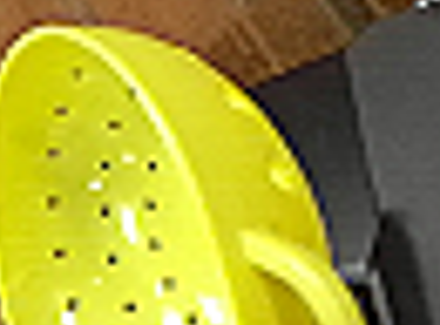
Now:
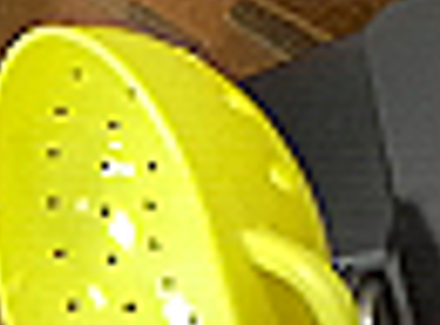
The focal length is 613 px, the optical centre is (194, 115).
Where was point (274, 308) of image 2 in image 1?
moved
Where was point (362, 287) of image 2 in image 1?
out of view
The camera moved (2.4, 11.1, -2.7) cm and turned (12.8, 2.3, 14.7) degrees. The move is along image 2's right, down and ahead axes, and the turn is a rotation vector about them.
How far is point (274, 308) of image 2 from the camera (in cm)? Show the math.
Same point in image 1: it moved, so can't triangulate
Estimated depth ≈ 11.5 cm
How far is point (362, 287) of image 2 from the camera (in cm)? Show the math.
Same point in image 1: out of view, so can't triangulate
Estimated depth ≈ 47.4 cm
